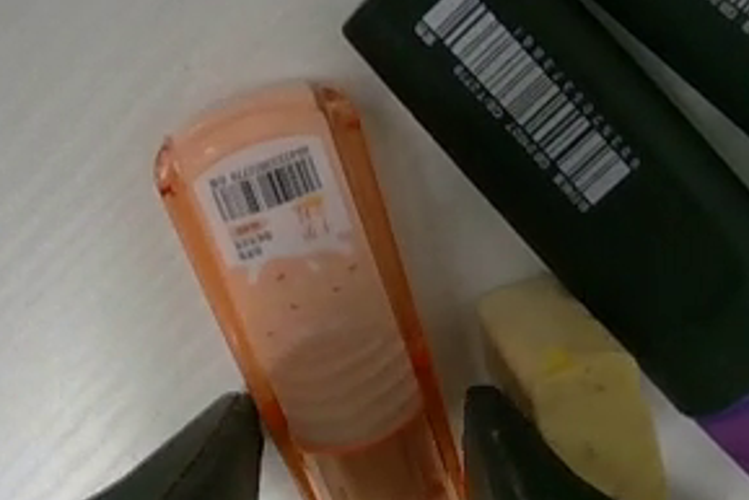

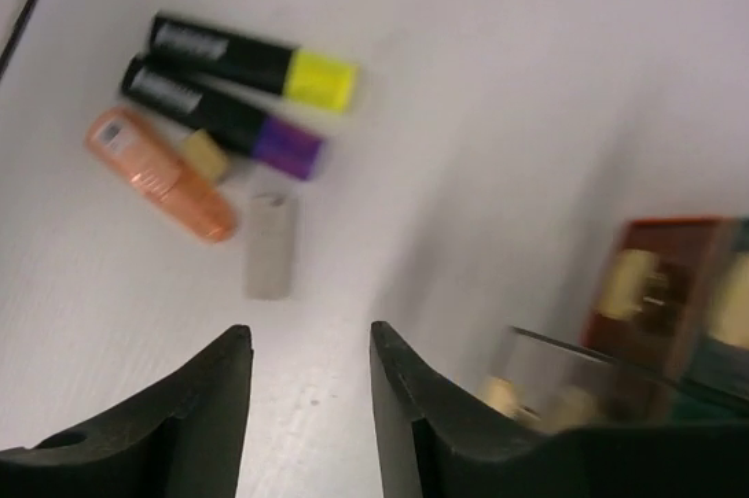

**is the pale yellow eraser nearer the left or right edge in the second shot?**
left

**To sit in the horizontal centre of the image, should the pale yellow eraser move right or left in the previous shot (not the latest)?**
left

